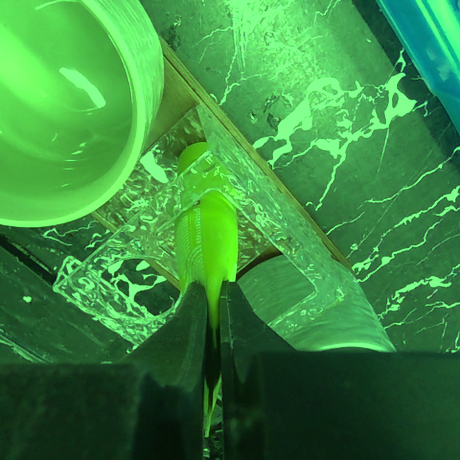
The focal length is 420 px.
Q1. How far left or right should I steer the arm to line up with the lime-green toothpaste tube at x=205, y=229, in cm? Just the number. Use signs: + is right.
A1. 0.2

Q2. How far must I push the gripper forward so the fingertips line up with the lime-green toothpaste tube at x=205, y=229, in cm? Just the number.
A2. 2.0

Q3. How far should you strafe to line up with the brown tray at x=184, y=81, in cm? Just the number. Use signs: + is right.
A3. -1.0

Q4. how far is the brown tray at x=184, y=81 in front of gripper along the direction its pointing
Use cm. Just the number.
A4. 12.3

